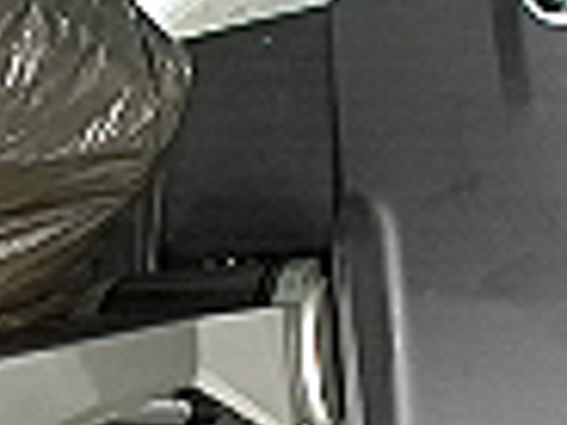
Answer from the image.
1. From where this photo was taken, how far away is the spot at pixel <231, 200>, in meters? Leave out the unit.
0.504
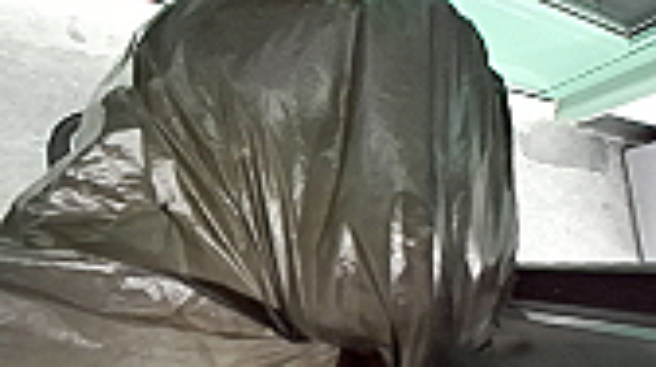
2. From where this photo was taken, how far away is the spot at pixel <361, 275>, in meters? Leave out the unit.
0.129
